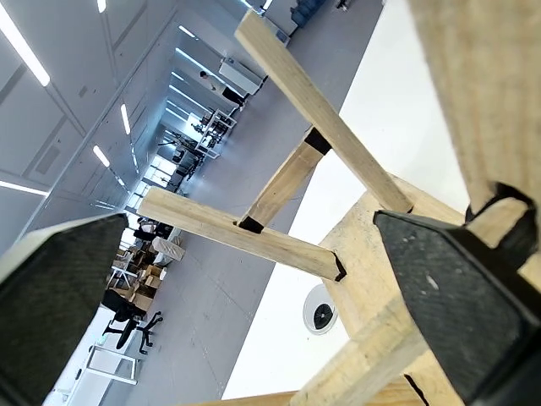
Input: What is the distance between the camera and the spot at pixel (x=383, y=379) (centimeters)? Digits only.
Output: 10.6
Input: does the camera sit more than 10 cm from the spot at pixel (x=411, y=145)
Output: Yes
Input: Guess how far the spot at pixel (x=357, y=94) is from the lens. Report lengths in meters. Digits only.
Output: 0.570
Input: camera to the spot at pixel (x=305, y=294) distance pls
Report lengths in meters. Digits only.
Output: 0.356
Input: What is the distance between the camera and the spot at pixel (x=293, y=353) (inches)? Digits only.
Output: 12.4
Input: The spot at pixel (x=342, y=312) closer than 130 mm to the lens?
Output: No
